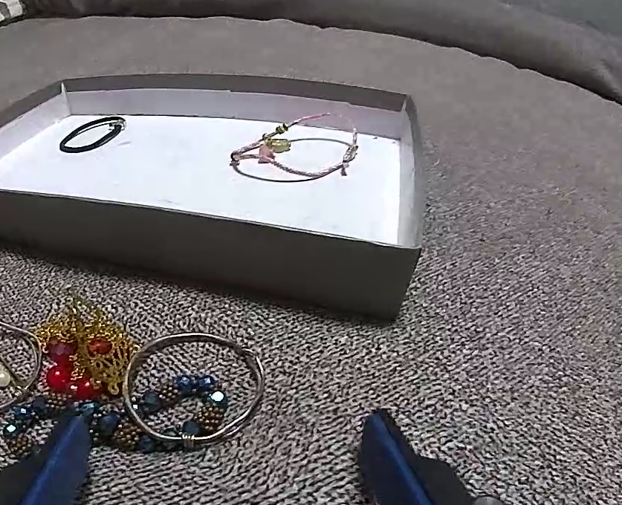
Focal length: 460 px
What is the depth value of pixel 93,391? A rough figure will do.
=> ~13 centimeters
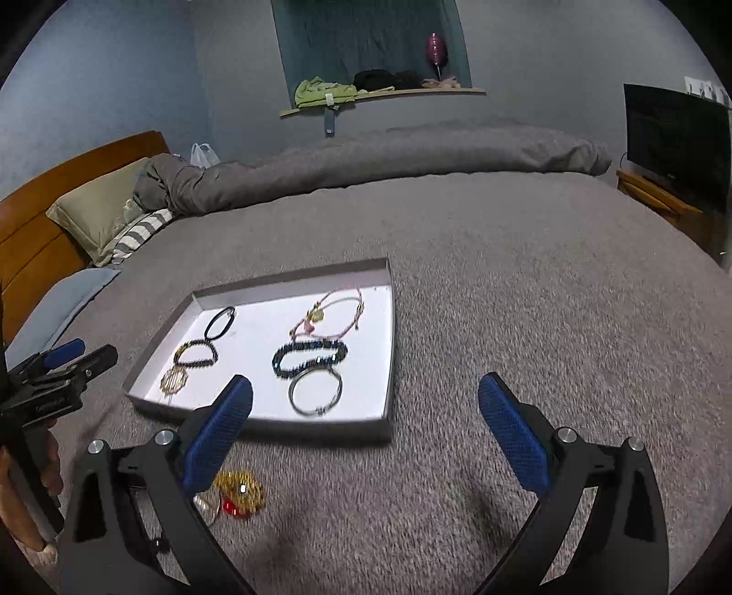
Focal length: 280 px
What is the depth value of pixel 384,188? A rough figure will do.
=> ~65 centimeters
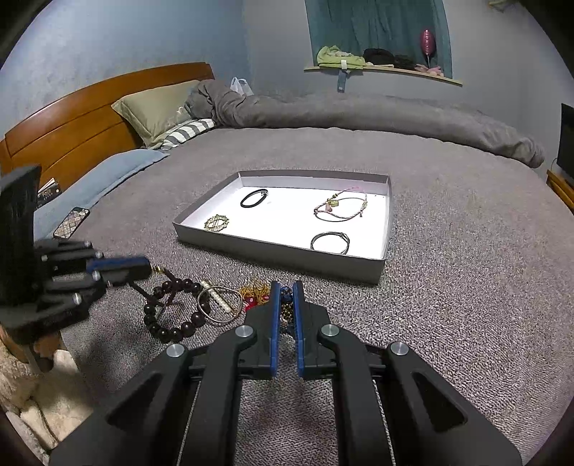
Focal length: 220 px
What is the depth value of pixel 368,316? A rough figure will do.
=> ~17 centimeters
